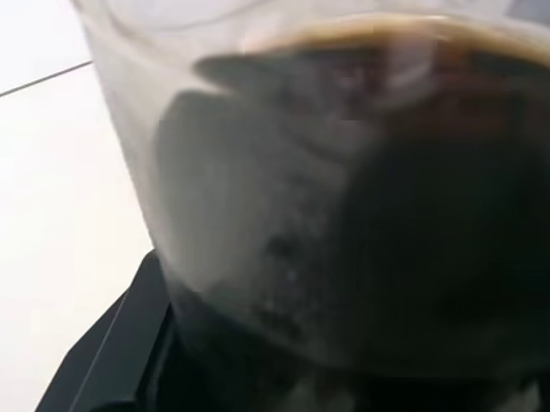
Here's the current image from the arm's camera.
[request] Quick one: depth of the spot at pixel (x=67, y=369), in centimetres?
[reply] 6.6 cm
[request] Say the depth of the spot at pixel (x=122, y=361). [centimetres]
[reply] 6.5 cm
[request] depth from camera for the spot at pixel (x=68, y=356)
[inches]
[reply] 2.6 in
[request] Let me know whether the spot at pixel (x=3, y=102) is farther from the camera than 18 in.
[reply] No
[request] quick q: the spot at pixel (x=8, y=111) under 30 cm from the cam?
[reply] Yes
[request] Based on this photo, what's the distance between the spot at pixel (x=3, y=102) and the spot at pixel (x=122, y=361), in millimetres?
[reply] 186 mm
